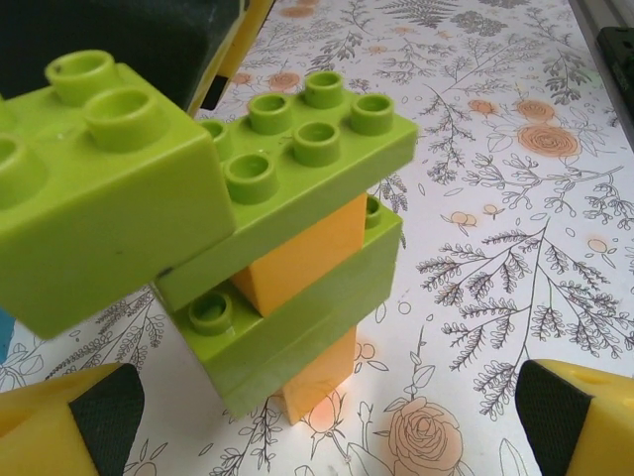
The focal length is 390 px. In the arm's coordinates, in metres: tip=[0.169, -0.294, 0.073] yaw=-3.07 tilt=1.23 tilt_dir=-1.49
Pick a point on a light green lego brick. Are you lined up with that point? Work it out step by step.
Light green lego brick: pixel (113, 190)
Spot straight below the gripper: (334, 453)
Error right in the image ≈ -0.023 m
Error up in the image ≈ -0.005 m (as if seen from straight overhead; perspective puts the point's pixel above the landing spot)
Image right, in the arm's axes = (cos(yaw), sin(yaw)) = (cos(-3.07), sin(-3.07)) = (-0.997, -0.072)
Image up, in the arm's axes = (-sin(yaw), cos(yaw)) = (0.072, -0.997)
Move = error right * image right + error up * image up = -0.023 * (-0.997, -0.072) + (-0.005) * (0.072, -0.997) = (0.023, 0.007) m
Goal = tip + move = (0.169, -0.294) + (0.023, 0.007) = (0.192, -0.287) m
Distance to move = sqrt(0.023^2 + 0.007^2) = 0.024 m
Lined up (within 0.02 m)? 0.024 >= 0.02, so no
